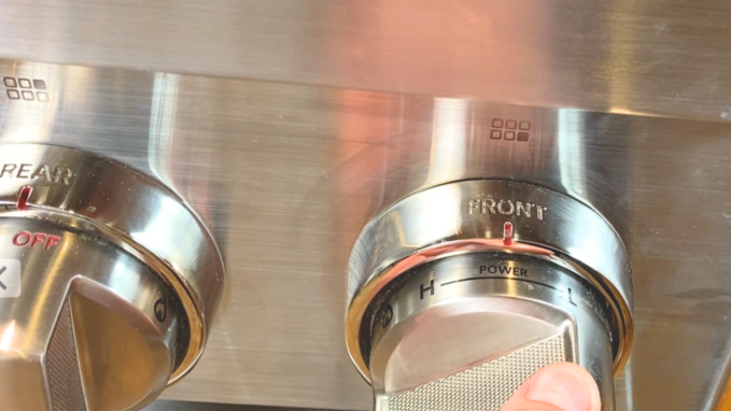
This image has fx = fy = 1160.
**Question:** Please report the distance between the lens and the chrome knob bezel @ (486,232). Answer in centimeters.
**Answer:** approx. 24.8 centimeters

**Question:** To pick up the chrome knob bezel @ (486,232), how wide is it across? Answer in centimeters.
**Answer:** approx. 5.9 centimeters

